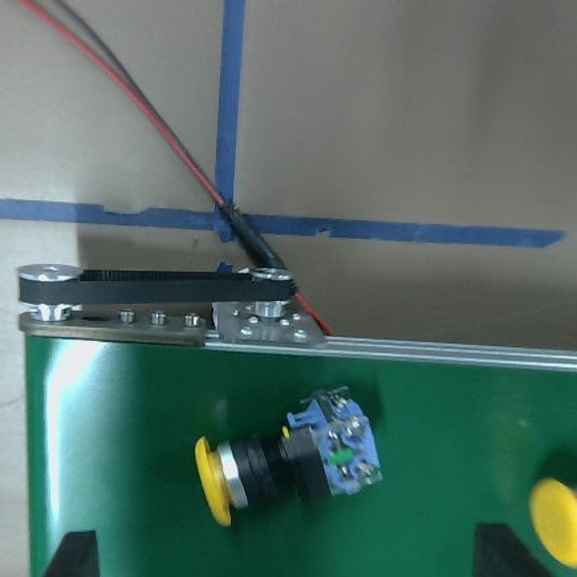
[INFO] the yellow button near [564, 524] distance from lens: 0.279 meters.
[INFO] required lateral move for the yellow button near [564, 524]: Right.
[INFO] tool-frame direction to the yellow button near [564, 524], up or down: Down.
